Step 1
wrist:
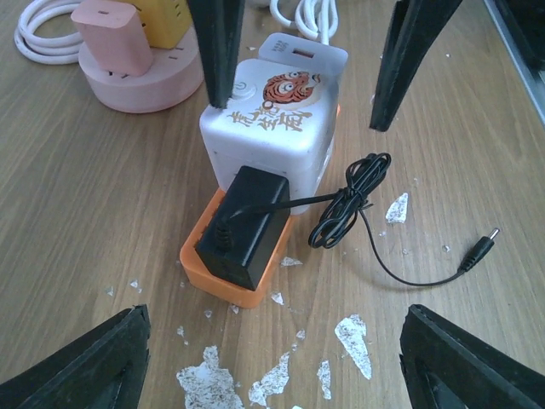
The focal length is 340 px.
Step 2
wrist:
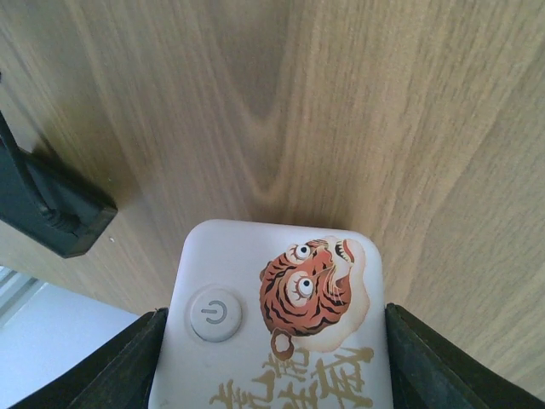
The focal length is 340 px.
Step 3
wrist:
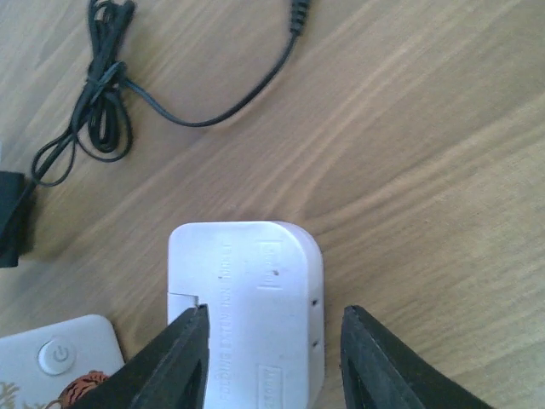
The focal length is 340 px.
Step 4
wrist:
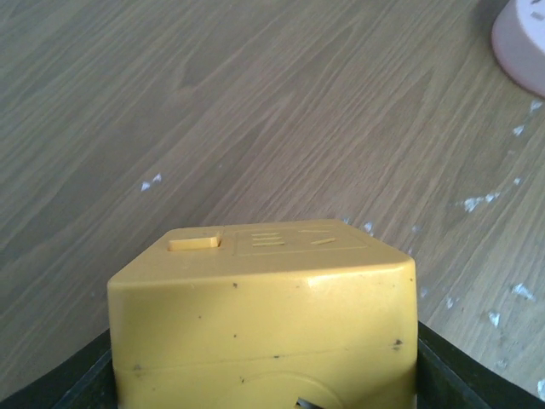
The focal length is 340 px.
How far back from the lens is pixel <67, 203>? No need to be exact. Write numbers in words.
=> Twenty-three centimetres
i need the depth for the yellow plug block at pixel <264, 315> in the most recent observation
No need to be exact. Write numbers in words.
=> Six centimetres
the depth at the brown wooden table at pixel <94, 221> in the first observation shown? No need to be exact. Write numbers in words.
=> Twenty-three centimetres
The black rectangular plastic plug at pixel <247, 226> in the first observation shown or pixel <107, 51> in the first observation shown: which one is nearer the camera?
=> The black rectangular plastic plug at pixel <247, 226> in the first observation shown
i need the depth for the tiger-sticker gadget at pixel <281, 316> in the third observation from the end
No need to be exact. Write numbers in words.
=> Eight centimetres
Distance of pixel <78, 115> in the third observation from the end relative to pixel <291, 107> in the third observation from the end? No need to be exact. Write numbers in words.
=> Nine centimetres
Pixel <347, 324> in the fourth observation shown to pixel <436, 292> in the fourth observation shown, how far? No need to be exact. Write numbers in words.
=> Seventeen centimetres
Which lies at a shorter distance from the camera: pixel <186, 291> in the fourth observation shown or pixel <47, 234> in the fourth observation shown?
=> Pixel <186, 291> in the fourth observation shown
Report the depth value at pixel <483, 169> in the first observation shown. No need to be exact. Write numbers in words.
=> Twenty-five centimetres
